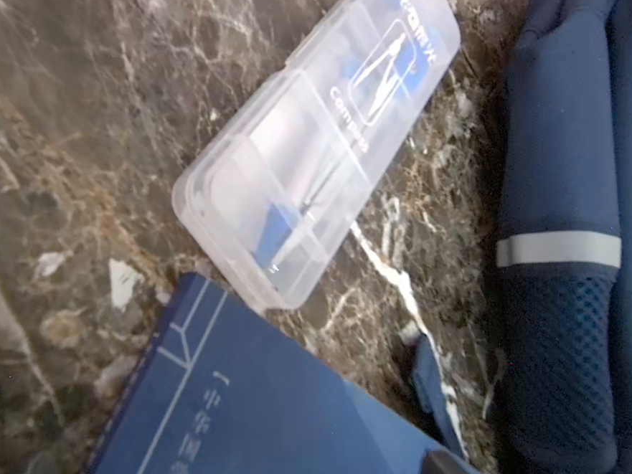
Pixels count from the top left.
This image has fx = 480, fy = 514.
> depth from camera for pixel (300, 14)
0.150 m
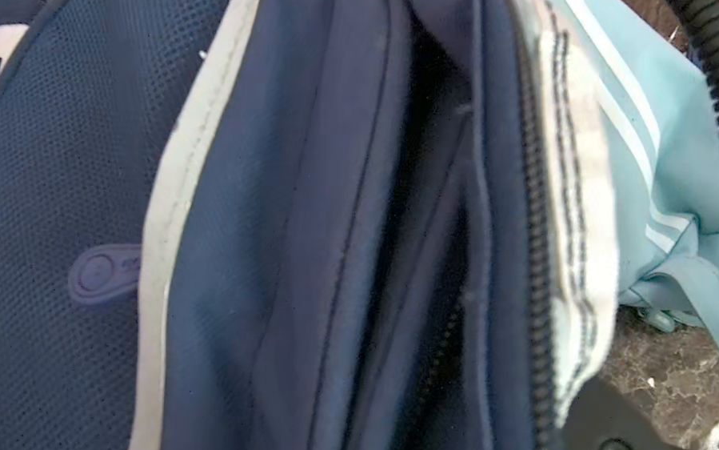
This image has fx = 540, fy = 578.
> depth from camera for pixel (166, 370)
0.103 m
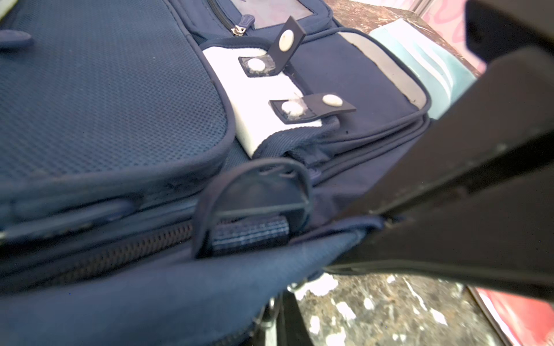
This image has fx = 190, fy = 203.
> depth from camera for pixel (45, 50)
0.088 m
